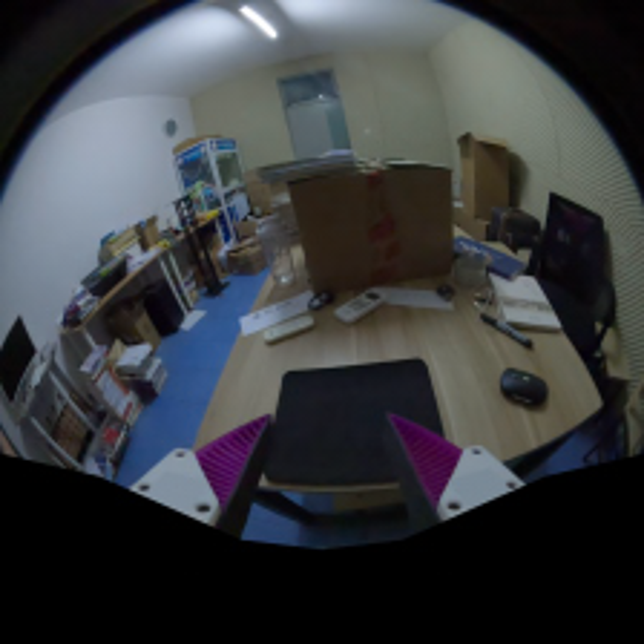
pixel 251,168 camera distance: 323.1 cm.
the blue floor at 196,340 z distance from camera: 190.2 cm.
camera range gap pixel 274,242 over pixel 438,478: 59.3 cm.
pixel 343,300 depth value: 63.8 cm.
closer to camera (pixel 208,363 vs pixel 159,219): Pixel 208,363.
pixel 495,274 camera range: 57.9 cm.
